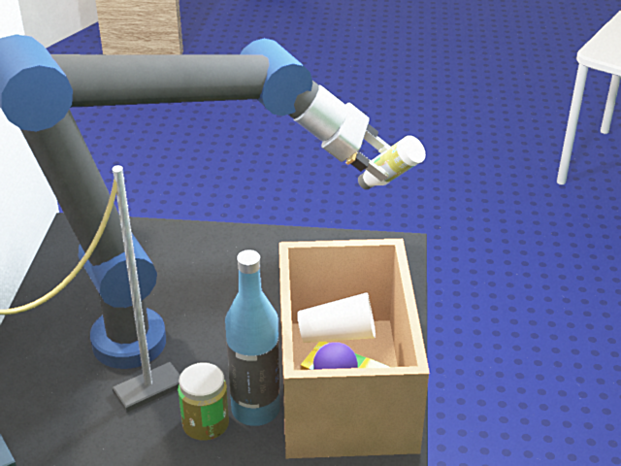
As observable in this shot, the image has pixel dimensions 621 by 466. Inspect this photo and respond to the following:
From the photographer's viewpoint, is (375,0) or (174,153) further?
(375,0)

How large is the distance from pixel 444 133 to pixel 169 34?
1168 millimetres

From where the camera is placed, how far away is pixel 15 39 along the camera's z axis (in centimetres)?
127.6

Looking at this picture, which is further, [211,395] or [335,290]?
[335,290]

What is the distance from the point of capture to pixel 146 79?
1.377 m

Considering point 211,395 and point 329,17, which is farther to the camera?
point 329,17

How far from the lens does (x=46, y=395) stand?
1534mm

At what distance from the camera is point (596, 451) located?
2293 mm

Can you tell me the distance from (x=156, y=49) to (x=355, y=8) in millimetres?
926

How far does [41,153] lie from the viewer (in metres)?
1.319

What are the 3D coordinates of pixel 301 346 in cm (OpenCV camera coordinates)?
(-1.5, 18.8, 161.9)

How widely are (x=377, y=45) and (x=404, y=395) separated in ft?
9.073

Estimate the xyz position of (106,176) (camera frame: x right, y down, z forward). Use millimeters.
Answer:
(-672, -187, 3198)

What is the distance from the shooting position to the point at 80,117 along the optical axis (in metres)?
3.489

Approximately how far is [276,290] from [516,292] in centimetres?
119.8

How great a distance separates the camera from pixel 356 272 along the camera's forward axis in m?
1.598

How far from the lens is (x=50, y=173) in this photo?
1.344 meters

